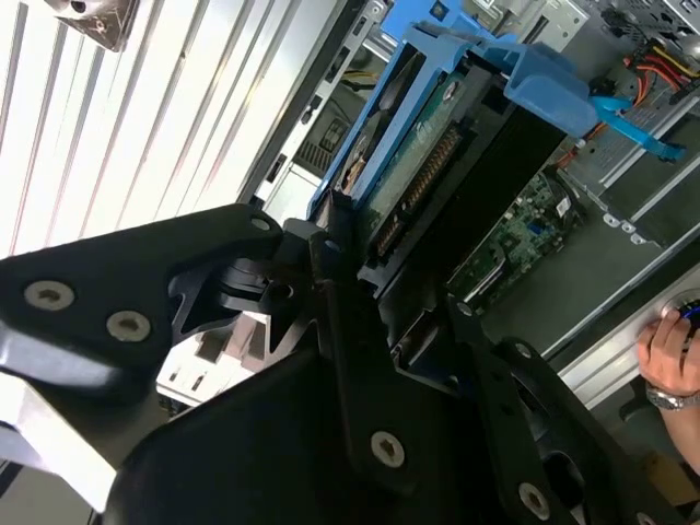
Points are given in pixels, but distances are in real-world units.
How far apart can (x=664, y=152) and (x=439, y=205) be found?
27.5cm

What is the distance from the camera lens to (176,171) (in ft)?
1.751

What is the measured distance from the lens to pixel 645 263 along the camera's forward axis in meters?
0.385

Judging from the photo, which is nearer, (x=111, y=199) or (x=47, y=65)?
(x=47, y=65)

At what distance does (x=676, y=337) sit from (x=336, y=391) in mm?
674

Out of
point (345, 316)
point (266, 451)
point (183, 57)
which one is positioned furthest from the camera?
point (183, 57)

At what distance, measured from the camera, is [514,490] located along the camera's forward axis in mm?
68

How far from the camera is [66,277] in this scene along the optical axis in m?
0.070

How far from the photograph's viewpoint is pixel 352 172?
182mm

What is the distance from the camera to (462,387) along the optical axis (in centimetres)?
9.5

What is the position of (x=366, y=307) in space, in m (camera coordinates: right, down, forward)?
(0.004, 0.010, 0.094)

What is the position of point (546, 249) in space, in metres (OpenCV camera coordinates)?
(0.247, -0.013, 0.538)

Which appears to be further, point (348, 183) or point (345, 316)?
point (348, 183)

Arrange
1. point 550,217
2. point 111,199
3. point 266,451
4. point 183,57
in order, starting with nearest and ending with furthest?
point 266,451 → point 183,57 → point 550,217 → point 111,199

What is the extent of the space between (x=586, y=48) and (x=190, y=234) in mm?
495

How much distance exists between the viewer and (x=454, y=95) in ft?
0.381

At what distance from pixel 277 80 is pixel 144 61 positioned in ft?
0.477

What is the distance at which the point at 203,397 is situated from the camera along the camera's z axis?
74.4cm

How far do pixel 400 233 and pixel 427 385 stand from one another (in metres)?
0.049

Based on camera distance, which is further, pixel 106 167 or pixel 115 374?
pixel 106 167

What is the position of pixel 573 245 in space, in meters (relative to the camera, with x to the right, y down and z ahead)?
(0.265, -0.018, 0.506)

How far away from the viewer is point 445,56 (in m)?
0.125

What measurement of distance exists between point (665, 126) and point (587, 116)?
31.4 cm
